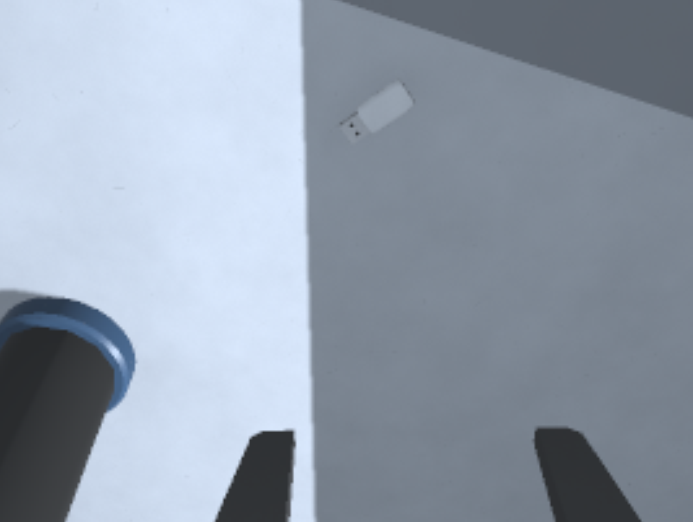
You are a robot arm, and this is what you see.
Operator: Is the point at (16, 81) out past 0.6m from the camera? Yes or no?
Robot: No.
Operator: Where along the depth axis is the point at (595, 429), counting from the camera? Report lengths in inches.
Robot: About 19in.
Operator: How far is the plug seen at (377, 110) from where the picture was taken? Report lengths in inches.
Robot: About 14in.
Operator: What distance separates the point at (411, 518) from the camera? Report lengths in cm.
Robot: About 55cm.
